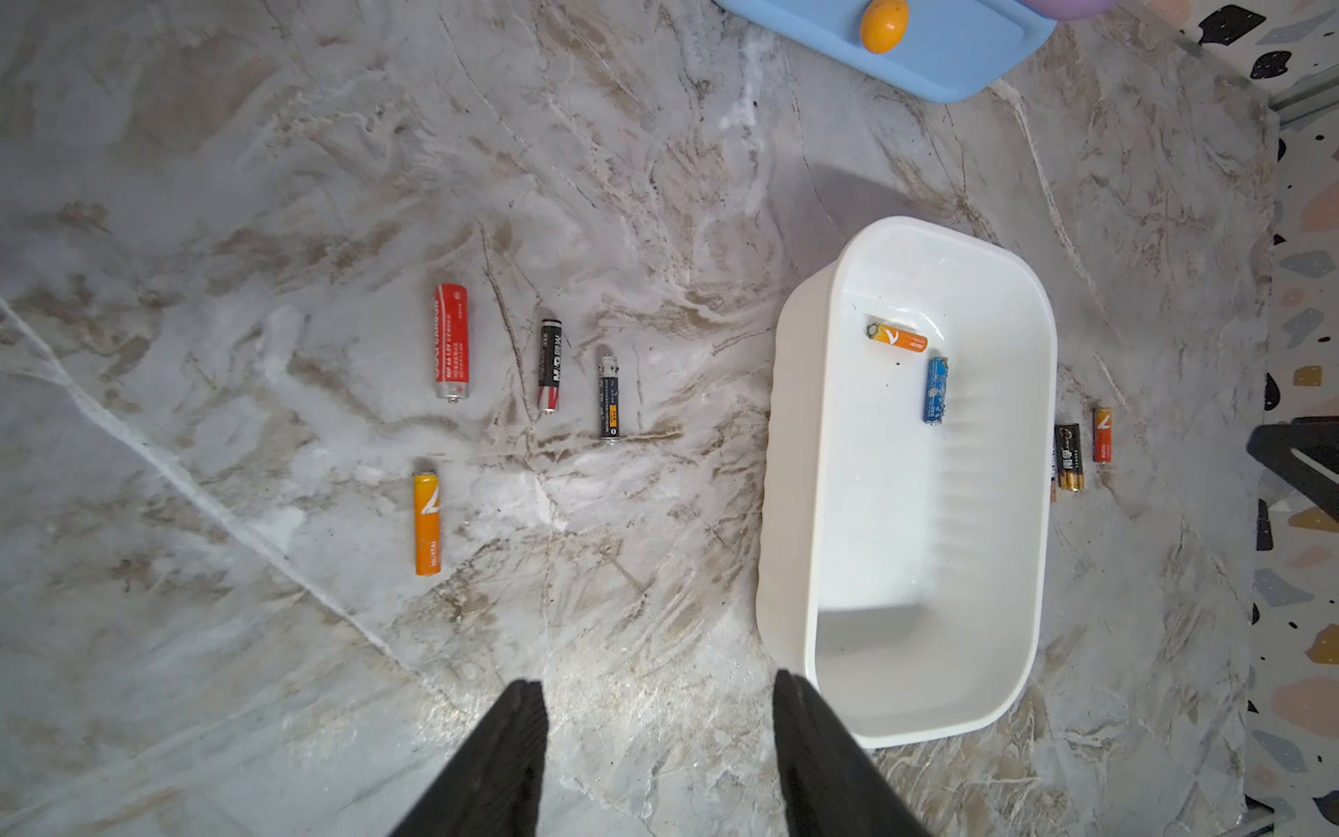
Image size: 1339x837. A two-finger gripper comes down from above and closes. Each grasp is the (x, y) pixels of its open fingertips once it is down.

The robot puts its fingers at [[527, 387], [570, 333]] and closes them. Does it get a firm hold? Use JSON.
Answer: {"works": false, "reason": "slips"}

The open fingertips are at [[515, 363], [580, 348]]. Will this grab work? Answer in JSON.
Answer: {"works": true}

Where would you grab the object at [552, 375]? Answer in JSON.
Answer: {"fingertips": [[515, 366], [580, 369]]}

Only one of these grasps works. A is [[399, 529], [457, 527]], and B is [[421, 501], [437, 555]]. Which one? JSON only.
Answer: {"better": "A", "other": "too_narrow"}

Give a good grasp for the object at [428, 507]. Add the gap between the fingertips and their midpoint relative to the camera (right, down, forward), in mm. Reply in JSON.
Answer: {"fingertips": [[389, 527], [465, 520]], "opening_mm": 32, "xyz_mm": [-107, 38, 216]}

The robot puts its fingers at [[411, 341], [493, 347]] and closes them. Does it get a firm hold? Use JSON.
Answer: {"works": true}

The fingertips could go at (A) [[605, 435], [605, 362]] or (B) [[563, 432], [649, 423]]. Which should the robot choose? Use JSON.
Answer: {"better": "B", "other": "too_narrow"}

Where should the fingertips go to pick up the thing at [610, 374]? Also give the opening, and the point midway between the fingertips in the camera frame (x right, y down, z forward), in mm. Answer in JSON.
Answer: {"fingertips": [[608, 469], [609, 328]], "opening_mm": 69, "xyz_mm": [-28, -18, 246]}

